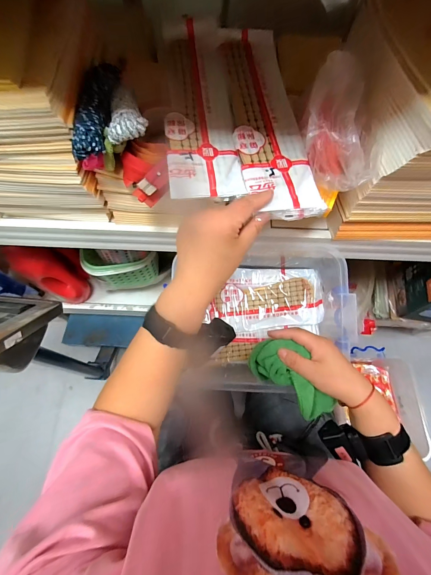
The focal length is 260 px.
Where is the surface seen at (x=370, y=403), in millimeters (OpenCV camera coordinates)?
(199, 149, 340)

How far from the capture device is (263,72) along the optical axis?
37.2 centimetres

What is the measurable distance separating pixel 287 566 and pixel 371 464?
0.22 metres

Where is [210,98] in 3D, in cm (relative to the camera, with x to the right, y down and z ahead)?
(-0.7, -25.7, 35.9)

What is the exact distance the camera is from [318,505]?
0.766ft

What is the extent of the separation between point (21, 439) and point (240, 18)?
139.9cm

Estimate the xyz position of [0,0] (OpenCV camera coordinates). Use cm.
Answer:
(-26.7, -35.7, 32.9)

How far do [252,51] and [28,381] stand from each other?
3.748ft

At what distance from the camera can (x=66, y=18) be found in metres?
0.33

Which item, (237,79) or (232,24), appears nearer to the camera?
(237,79)

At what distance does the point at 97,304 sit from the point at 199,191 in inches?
27.45

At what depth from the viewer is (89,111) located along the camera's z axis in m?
0.31

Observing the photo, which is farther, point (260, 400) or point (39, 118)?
point (260, 400)

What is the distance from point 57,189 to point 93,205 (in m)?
0.05

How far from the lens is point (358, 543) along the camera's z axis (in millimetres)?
208

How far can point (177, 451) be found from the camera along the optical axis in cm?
46.0

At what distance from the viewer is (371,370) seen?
0.91 meters

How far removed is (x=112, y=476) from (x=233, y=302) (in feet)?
1.17

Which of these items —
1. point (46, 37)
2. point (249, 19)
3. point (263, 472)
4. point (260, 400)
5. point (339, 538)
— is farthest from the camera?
point (249, 19)

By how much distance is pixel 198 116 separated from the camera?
35.0 centimetres

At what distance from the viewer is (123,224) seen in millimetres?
452

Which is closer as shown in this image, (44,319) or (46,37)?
(46,37)

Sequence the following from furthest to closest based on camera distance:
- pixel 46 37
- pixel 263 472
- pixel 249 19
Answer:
pixel 249 19, pixel 46 37, pixel 263 472
